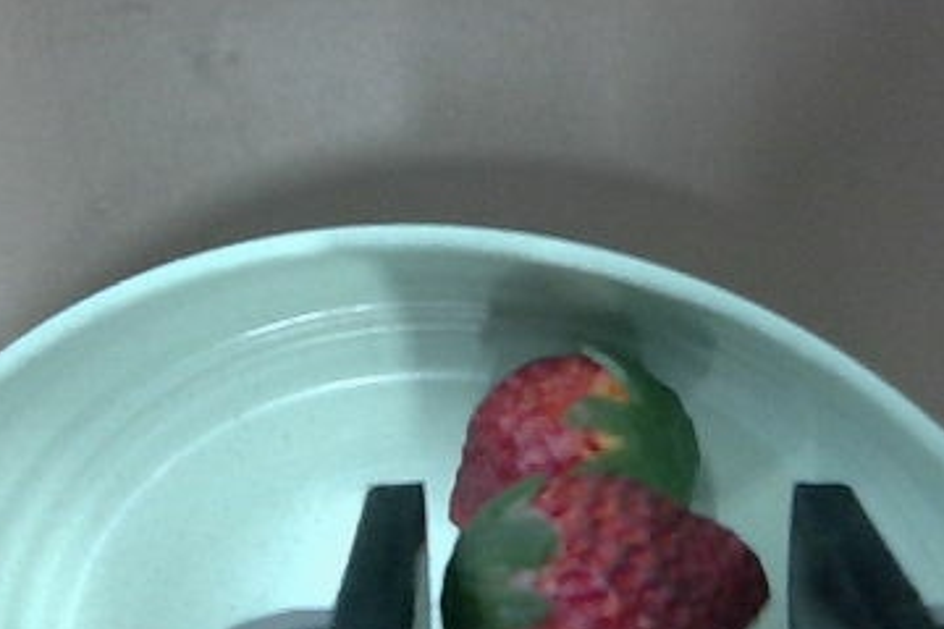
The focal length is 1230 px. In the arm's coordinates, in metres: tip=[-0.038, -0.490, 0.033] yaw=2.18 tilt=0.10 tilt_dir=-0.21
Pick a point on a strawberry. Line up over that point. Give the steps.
Strawberry: pixel (593, 606)
Going straight down, the gripper lands at: (612, 559)
Gap right in the image ≈ -0.001 m
Gap up in the image ≈ 0.006 m (measured parallel to the ground, though from here the point appears below the landing spot)
Image right, in the arm's axes = (cos(yaw), sin(yaw)) = (cos(2.18), sin(2.18)) = (-0.572, 0.820)
Image up, in the arm's axes = (-sin(yaw), cos(yaw)) = (-0.820, -0.572)
Move = gap right * image right + gap up * image up = -0.001 * (-0.572, 0.820) + 0.006 * (-0.820, -0.572) = (-0.004, -0.004) m
Target = tip + move = (-0.038, -0.490) + (-0.004, -0.004) = (-0.042, -0.494) m
Length of the move = sqrt((-0.004)^2 + (-0.004)^2) = 0.006 m
Lined up already (within 0.02 m)? 0.006 < 0.02, so yes
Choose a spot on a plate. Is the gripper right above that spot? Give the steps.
Plate: pixel (150, 475)
Going straight down, the gripper lands at: (612, 559)
Gap right in the image ≈ -0.071 m
Gap up in the image ≈ 0.000 m
Image right, in the arm's axes = (cos(yaw), sin(yaw)) = (cos(2.18), sin(2.18)) = (-0.572, 0.820)
Image up, in the arm's axes = (-sin(yaw), cos(yaw)) = (-0.820, -0.572)
Move = gap right * image right + gap up * image up = -0.071 * (-0.572, 0.820) + 0.000 * (-0.820, -0.572) = (0.041, -0.058) m
Target = tip + move = (-0.038, -0.490) + (0.041, -0.058) = (0.003, -0.548) m
Length of the move = sqrt(0.041^2 + (-0.058)^2) = 0.071 m
Lined up (within 0.02 m)? 0.071 >= 0.02, so no
